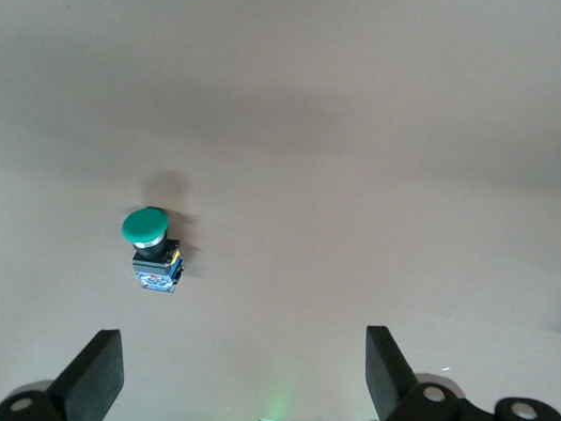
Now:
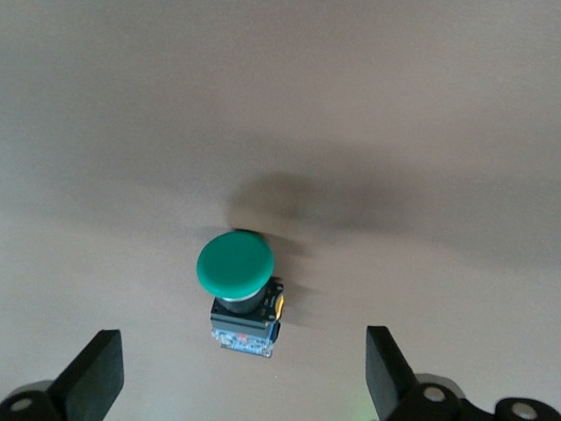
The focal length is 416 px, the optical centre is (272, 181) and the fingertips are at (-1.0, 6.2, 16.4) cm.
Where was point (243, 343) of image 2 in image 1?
[154, 282]
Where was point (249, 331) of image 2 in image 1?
[157, 271]
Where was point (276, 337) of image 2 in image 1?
[177, 277]
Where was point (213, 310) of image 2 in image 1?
[134, 258]
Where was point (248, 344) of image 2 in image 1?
[158, 283]
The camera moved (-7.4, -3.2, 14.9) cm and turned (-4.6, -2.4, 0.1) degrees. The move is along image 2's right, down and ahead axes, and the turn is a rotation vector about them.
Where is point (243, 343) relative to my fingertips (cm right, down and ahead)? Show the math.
Same point in image 1: (154, 282)
Lens distortion: small
Corrected for the turn = (154, 282) rotated by (4.6, 2.4, -0.1) degrees = (174, 247)
Shift in y = 247 - 343 = -96 px
Pixels from centre = 247 - 181 = 66 px
Depth = (focal length · move down - pixels from centre · move ahead) / shift = (416 · (-3.2) - 66 · 14.9) / (-96) = (-1331.2 - 983.4) / (-96) = -2314.6 / (-96) = 24.1 cm
Right of the camera = (x - centre x) · depth / focal length = (243 - 272) · 24.1 / 416 = -1.7 cm
Down from the camera = (y - centre y) · depth / focal length = (343 - 181) · 24.1 / 416 = 9.4 cm
From the fingertips = (right, down, depth) - fingertips = (-1.7, 9.4, 24.1) - (-1.0, 6.2, 16.4) = (-0.7, 3.2, 7.7) cm
Would closing now pinch that exact spot? no
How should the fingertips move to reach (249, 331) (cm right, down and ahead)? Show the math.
Same point in image 1: (157, 271)
Lens distortion: small
Corrected for the turn = (157, 271) rotated by (4.6, 2.4, -0.1) degrees = (177, 236)
Shift in y = 236 - 331 = -95 px
Pixels from centre = 236 - 181 = 55 px
Depth = (focal length · move down - pixels from centre · move ahead) / shift = (416 · (-3.2) - 55 · 14.9) / (-95) = (-1331.2 - 819.5) / (-95) = -2150.7 / (-95) = 22.6 cm
Right of the camera = (x - centre x) · depth / focal length = (249 - 272) · 22.6 / 416 = -1.2 cm
Down from the camera = (y - centre y) · depth / focal length = (331 - 181) · 22.6 / 416 = 8.1 cm
From the fingertips = (right, down, depth) - fingertips = (-1.2, 8.1, 22.6) - (-1.0, 6.2, 16.4) = (-0.2, 1.9, 6.2) cm
Would closing now pinch that exact spot? no
